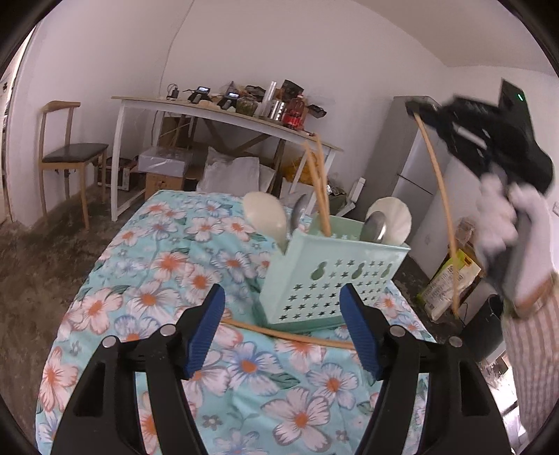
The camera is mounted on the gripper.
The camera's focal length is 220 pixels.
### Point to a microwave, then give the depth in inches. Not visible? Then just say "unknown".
unknown

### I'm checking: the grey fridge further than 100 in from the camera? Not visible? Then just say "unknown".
Nope.

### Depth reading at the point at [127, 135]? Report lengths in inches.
56 in.

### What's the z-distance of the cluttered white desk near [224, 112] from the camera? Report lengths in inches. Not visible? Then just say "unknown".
31 in.

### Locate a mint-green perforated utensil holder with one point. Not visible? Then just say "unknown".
[332, 280]

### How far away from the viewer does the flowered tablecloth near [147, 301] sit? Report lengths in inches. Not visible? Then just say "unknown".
7 in.

